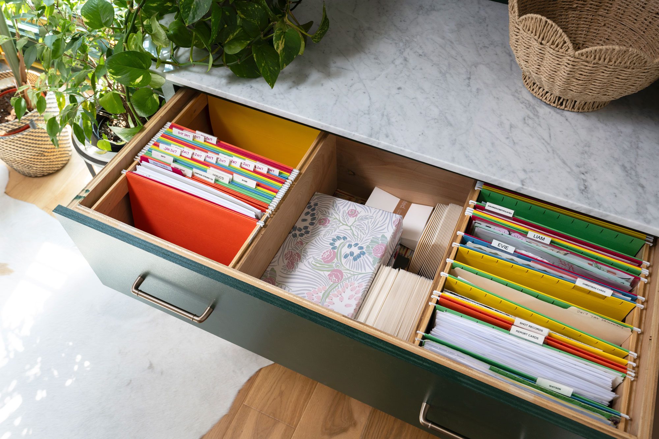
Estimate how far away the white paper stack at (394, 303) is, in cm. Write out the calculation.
Opposite edges: (407, 271), (382, 330)
Actual size ≈ 15.0 cm
Size in pixels = √((407 − 382)² + (330 − 271)²) = 64 px
Focal length ≈ 460 px
Depth = focal length × actual size ÷ size in pixels = 460 × 15.0 ÷ 64 = 107.8 cm
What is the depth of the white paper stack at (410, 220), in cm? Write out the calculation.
Opposite edges: (365, 202), (424, 228)
Actual size ≈ 18.9 cm
Size in pixels = √((424 − 365)² + (228 − 202)²) = 64 px
Depth = focal length × actual size ÷ size in pixels = 460 × 18.9 ÷ 64 = 135.8 cm
